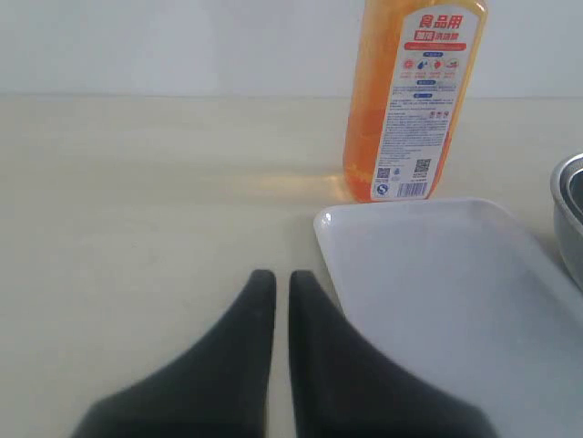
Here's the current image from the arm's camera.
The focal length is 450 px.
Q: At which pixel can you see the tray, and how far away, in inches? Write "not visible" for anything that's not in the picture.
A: column 455, row 292, 14 in
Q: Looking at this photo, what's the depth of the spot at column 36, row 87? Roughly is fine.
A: approximately 24 in
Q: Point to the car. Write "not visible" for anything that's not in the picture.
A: not visible
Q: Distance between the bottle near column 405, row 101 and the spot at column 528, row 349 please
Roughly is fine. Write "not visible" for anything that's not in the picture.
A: approximately 8 in
